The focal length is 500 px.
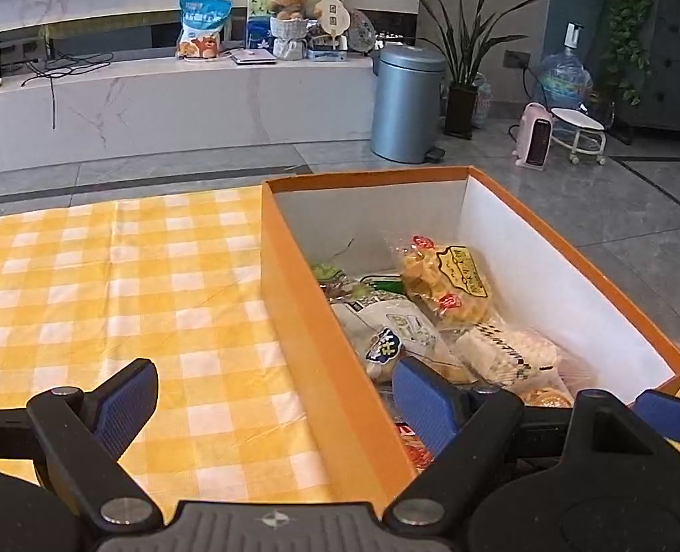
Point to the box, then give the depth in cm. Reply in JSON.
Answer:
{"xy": [326, 337], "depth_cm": 27.7}

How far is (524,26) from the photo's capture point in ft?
6.84

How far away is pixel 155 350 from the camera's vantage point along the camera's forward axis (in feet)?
1.25

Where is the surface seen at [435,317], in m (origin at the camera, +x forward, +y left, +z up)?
(0.408, -0.079, -0.035)

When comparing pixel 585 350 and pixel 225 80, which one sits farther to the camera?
pixel 225 80

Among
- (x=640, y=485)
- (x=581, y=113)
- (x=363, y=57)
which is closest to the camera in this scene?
(x=640, y=485)

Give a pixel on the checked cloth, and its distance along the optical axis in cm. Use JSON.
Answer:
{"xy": [6, 297], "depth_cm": 40.1}

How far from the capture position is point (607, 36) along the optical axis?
2.16 meters

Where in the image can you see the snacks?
(432,317)

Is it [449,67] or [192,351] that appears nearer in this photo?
[192,351]

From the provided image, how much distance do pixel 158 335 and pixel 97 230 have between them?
192 mm

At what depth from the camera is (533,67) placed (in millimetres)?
2223

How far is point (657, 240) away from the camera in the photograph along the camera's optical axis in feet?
4.90

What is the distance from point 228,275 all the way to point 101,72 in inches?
55.32

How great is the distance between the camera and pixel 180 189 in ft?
4.76

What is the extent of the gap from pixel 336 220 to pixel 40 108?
1.46 m

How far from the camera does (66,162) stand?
1523 millimetres

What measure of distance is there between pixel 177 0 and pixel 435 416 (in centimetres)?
188.6

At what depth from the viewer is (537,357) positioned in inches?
13.32

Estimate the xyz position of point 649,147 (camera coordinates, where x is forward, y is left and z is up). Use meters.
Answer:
(2.359, -1.777, 0.681)
